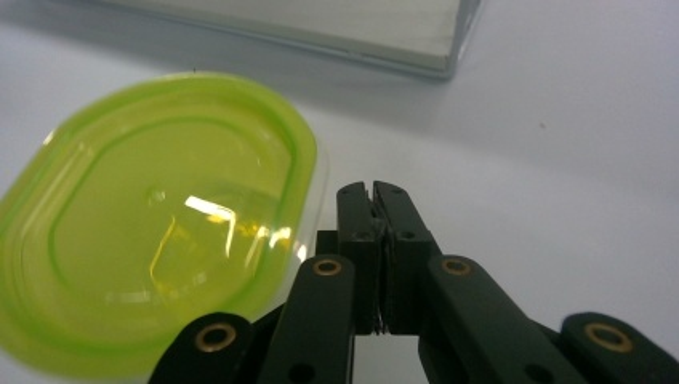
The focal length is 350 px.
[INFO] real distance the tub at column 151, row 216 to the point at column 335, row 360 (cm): 15
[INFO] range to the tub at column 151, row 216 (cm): 17
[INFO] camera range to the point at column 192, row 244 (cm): 16
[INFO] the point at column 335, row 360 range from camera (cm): 5
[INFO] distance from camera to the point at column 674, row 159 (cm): 16
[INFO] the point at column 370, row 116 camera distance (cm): 20
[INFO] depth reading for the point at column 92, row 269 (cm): 16
